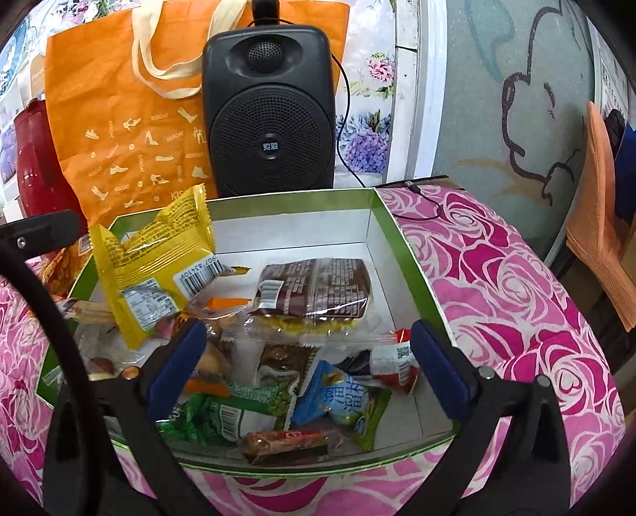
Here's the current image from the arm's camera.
How far is pixel 479,123 to pixel 240,318, in millimetres? Answer in JSON. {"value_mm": 504}
How far is pixel 153,297 to pixel 246,111, in millimetres? Answer in JSON. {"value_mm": 168}
How far is pixel 311,400 to pixel 440,336, in millimetres? Answer in JSON. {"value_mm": 86}
pixel 246,111 further from lens than pixel 311,400
Answer in JSON. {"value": true}
Estimate the camera's range to pixel 479,123. Give it in millimetres. Answer in JSON. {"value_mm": 334}
